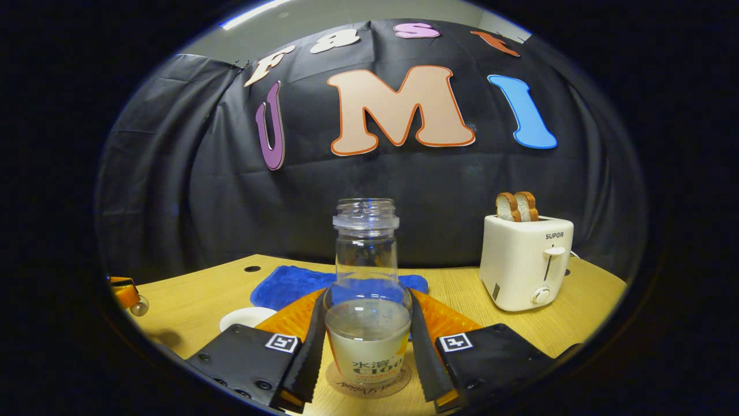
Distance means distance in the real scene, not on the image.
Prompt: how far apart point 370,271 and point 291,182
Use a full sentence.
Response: The actual distance between point 370,271 and point 291,182 is close to 0.517 m.

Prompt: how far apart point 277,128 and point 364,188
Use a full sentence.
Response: The actual distance between point 277,128 and point 364,188 is close to 0.315 m.

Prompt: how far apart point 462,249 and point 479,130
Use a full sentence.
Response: The actual distance between point 462,249 and point 479,130 is close to 0.370 m.

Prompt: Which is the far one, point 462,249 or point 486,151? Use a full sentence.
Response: Between point 462,249 and point 486,151, the more distant from the lens is point 462,249.

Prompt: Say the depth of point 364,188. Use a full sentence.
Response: Relative to the camera, point 364,188 sits at a depth of 0.487 m.

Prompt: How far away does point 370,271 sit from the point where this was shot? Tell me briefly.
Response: Looking through the camera, point 370,271 is about 0.105 m away.

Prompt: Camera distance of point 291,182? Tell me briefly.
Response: The picture puts point 291,182 at a depth of 0.534 m.

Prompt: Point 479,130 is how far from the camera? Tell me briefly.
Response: The range from the camera to point 479,130 is 0.381 m.

